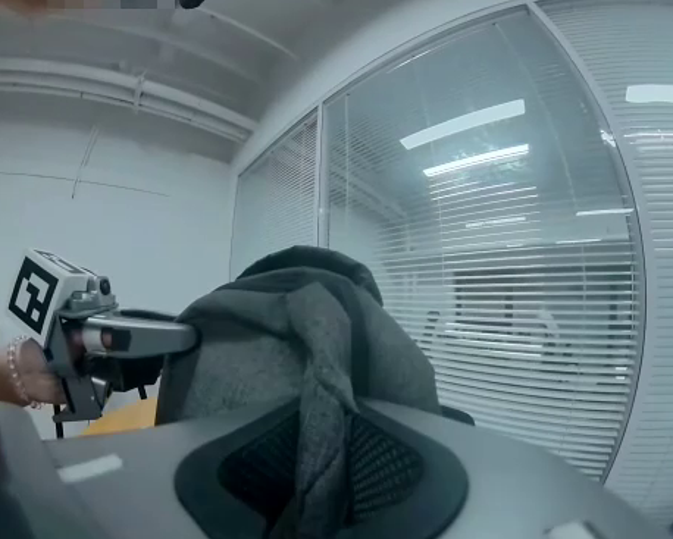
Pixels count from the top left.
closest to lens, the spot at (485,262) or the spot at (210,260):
The spot at (485,262)
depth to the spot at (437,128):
64.8cm
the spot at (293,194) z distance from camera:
114.8cm
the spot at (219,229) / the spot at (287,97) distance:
120.6cm
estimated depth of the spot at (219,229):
183.1cm
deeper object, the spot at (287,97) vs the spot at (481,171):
The spot at (287,97)
